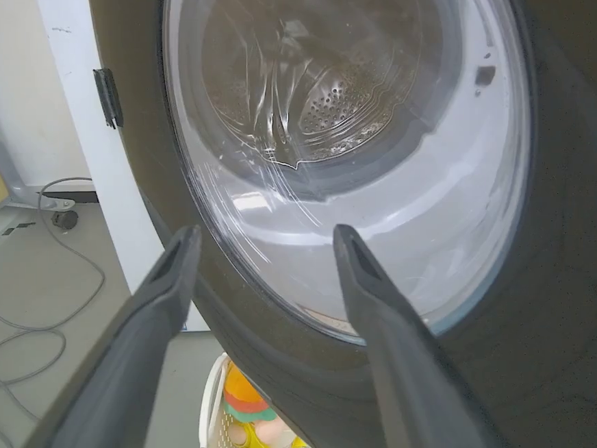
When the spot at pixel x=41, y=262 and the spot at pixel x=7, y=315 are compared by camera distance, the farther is the spot at pixel x=41, y=262.
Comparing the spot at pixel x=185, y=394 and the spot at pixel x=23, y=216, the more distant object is the spot at pixel x=23, y=216.
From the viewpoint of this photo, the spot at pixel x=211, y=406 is thirty-nine centimetres away.
